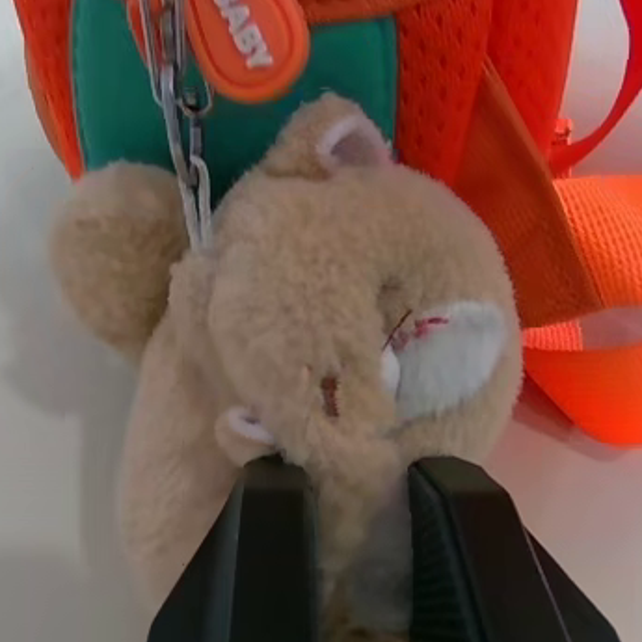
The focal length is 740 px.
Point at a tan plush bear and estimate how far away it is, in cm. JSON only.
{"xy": [313, 350], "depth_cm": 8.7}
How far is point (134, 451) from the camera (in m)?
0.111
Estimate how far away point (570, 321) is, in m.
0.130
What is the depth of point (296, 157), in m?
0.096
